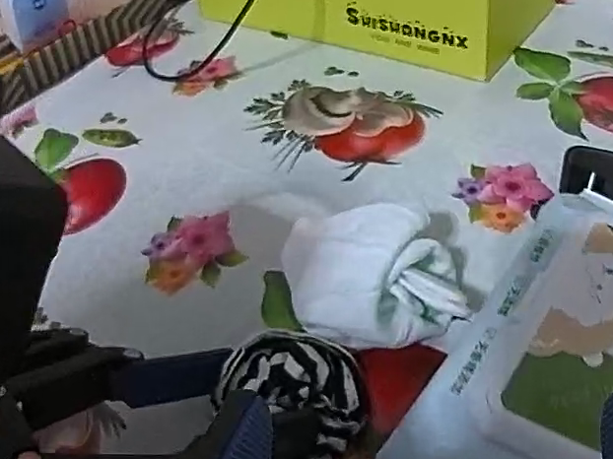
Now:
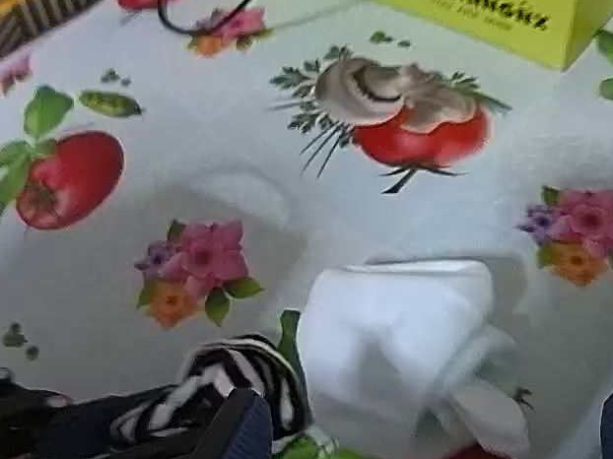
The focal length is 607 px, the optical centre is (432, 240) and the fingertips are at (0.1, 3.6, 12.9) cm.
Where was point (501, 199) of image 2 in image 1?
[437, 177]
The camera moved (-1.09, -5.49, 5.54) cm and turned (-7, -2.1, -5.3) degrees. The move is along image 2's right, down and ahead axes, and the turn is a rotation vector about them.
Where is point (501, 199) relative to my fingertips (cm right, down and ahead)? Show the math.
In image 1: (437, 177)
Lens distortion: small
Without the rotation = (437, 177) rotated by (7, 2.1, 5.3) degrees = (469, 102)
Disparity in y = 102 - 199 = -97 px
Pixels from centre = 102 - 240 = -138 px
Depth = (focal length * move down - pixels from centre * move ahead) / disparity = (607 * (-5.49) - (-138) * 5.54) / (-97) = (-3332.43 - (-764.52)) / (-97) = -2567.91 / (-97) = 26.5 cm
Right of the camera = (x - centre x) * depth / focal length = (501 - 432) * 26.5 / 607 = 3.0 cm
Down from the camera = (y - centre y) * depth / focal length = (199 - 240) * 26.5 / 607 = -1.8 cm
From the fingertips = (right, down, depth) - fingertips = (3.0, -1.8, 26.5) - (0.1, 3.6, 12.9) = (2.9, -5.4, 13.6) cm
Between the fingers? no
